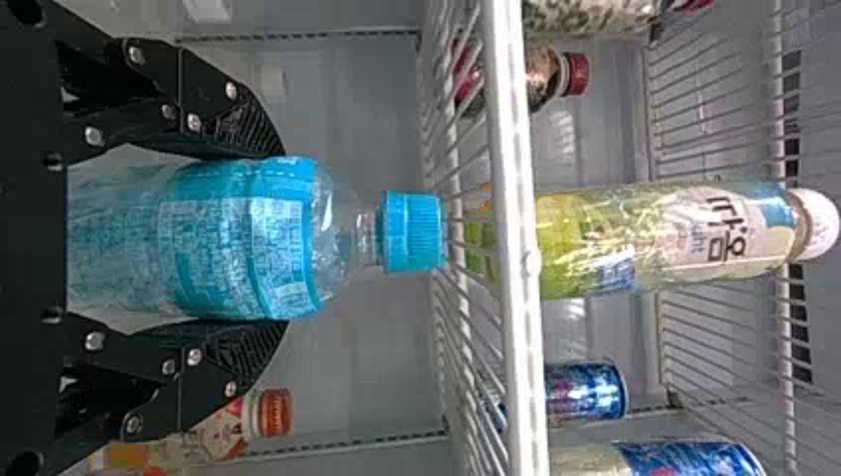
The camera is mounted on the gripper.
The blue cap is roughly 2.4 centimetres across.
